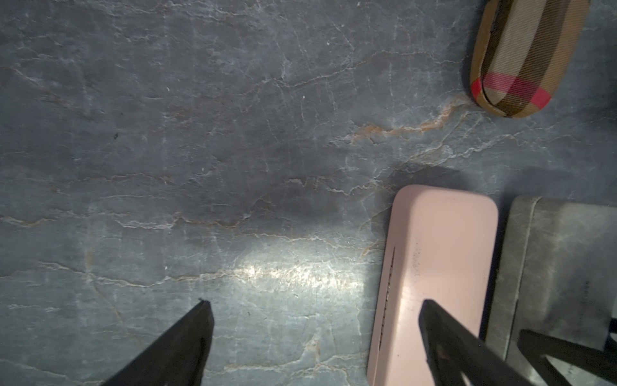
Prompt: Is the plaid case located at (x=528, y=57) inside 11cm of the manipulator's finger tips? Reply YES or NO.
Response: NO

Prompt: Operator check: the pink case located at (x=433, y=250) left or right of TCP?
Response: right

